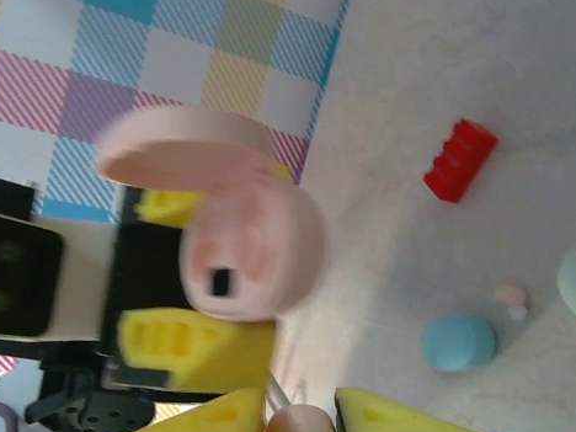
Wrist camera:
1. From this vantage point, how far off is the spot at pixel 517,202 in cm? Answer in JSON.
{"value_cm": 35.5}
2. Please determine how far apart the spot at pixel 54,326 and the spot at pixel 176,8 are. Measure in cm. Answer in JSON.
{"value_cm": 59.4}
3. how much behind the spot at pixel 54,326 is the spot at pixel 508,169
Measure in cm. Answer in JSON.
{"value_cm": 18.7}
4. Depth reading at the spot at pixel 73,122 in cm? Answer in JSON.
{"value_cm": 65.6}
